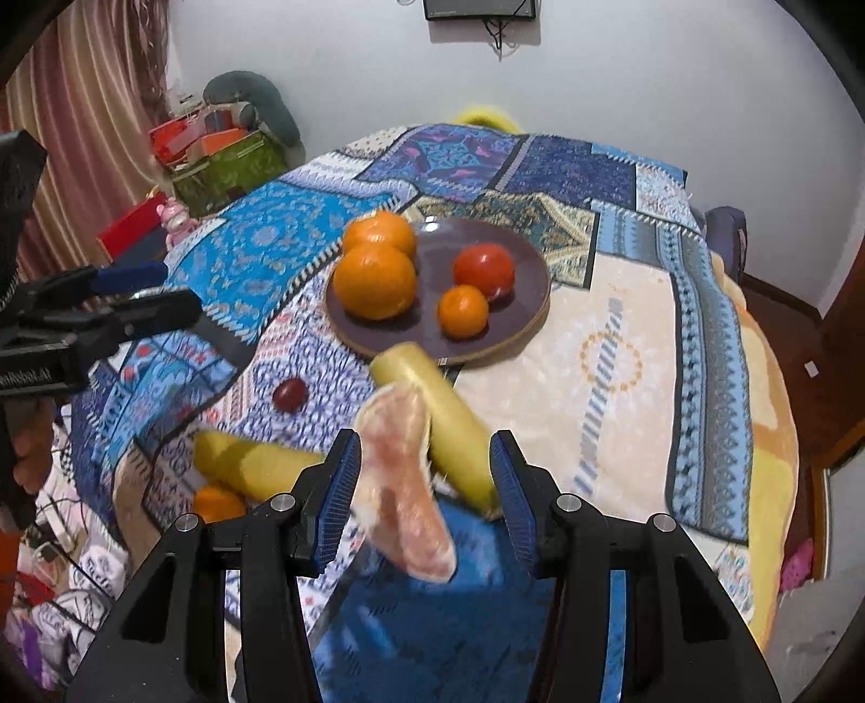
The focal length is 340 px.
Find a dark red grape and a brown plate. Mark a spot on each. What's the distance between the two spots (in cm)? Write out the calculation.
Dark red grape: at (290, 393), depth ~ 22.0 cm
Brown plate: at (518, 319), depth ~ 24.0 cm
Offset in the image plane ~ 17.2 cm
Depth offset = 24.0 - 22.0 = 2.0 cm
Total distance = sqrt(offset in the image plane**2 + depth offset**2) = sqrt(17.2**2 + 2.0**2) = 17.3 cm
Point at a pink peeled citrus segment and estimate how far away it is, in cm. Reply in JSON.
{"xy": [403, 486], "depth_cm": 16.2}
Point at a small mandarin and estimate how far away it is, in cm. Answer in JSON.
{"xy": [218, 503], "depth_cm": 15.5}
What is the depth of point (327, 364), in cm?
25.0
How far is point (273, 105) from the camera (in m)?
1.098
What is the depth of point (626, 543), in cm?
6.2
